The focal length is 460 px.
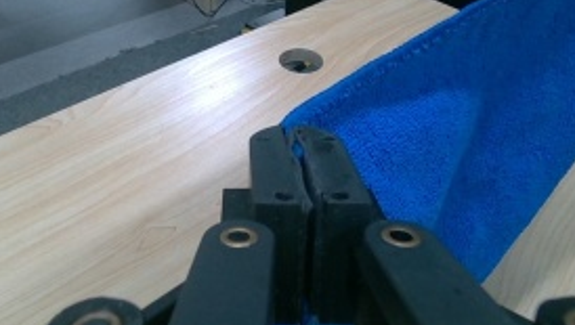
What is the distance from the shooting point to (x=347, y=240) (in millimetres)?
80

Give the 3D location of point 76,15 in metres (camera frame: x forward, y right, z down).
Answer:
(1.680, -0.825, -0.574)

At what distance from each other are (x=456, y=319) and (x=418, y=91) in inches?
4.96

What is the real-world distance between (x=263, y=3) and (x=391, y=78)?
5.879ft

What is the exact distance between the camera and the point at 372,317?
0.241 feet

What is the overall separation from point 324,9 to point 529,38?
1.407ft

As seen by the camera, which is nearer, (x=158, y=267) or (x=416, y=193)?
(x=416, y=193)

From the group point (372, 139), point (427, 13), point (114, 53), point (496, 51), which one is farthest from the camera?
point (114, 53)

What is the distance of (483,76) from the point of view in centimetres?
19.1

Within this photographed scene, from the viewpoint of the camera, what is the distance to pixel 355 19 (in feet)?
1.915

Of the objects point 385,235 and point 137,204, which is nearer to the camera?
point 385,235

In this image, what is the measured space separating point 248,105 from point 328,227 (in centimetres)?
37.6

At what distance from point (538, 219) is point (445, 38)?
257mm

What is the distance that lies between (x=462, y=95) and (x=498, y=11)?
38 millimetres

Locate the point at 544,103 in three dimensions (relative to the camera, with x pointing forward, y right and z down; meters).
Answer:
(0.219, 0.117, -0.027)

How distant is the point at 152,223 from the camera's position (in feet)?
1.115

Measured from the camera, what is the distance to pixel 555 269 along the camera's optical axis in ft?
1.125

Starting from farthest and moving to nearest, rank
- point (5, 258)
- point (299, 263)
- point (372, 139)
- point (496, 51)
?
1. point (5, 258)
2. point (496, 51)
3. point (372, 139)
4. point (299, 263)

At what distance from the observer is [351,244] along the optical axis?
0.263 feet

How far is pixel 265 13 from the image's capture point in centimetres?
178.2

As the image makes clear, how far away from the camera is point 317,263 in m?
0.082

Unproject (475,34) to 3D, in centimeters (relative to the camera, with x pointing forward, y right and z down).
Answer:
(18.3, 7.3, -5.0)

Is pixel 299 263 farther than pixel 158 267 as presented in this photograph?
No
